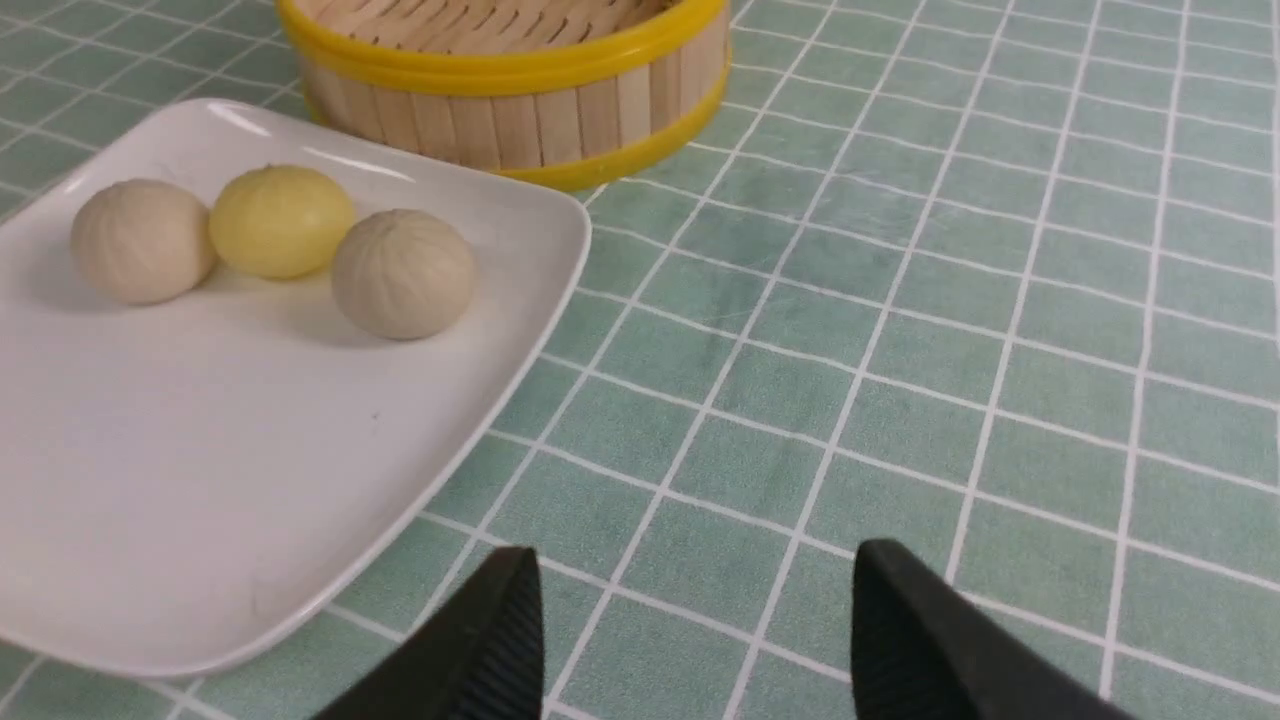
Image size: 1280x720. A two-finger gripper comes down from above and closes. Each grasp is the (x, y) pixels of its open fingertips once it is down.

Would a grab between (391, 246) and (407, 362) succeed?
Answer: Yes

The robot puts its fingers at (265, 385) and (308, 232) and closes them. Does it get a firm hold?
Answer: No

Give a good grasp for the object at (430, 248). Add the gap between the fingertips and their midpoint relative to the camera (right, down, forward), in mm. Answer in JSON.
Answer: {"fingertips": [[321, 303], [495, 290]], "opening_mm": 65, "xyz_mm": [-96, -30, 348]}

